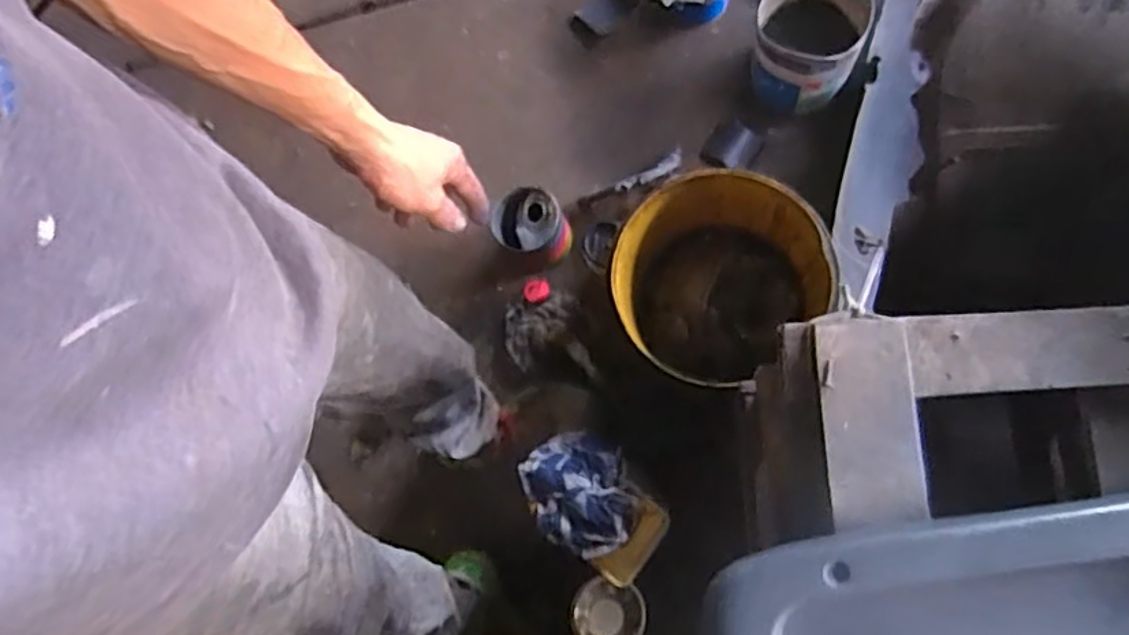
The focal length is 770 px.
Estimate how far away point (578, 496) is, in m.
0.921
